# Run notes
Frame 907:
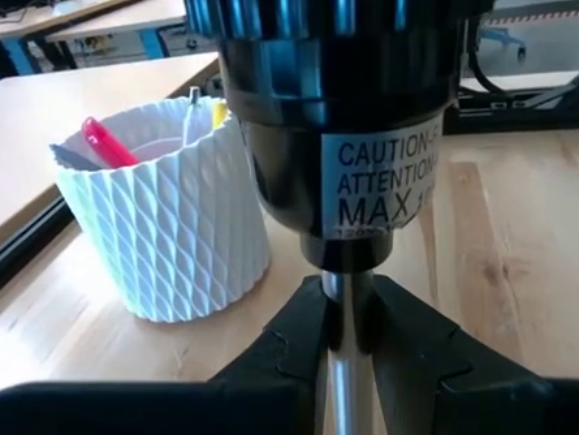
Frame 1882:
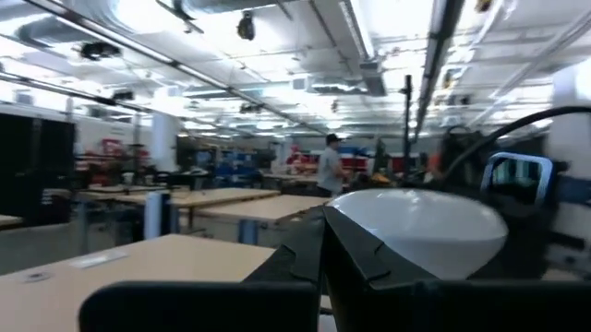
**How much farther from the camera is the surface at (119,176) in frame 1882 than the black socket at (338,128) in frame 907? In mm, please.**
3337 mm.

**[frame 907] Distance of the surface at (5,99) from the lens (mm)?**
~1055 mm.

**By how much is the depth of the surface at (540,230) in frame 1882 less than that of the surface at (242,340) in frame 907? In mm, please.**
65 mm.

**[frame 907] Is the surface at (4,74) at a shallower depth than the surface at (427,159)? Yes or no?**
No.

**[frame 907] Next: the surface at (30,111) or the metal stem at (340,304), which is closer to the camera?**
The metal stem at (340,304).

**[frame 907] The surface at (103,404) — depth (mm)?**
~35 mm.

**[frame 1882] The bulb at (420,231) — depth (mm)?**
~134 mm.

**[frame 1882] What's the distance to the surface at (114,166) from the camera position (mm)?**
~3354 mm.

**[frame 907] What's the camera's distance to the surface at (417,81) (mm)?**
~62 mm.

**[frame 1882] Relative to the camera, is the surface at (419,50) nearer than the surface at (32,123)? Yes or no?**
No.

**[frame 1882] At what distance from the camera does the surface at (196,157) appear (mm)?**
~4525 mm.

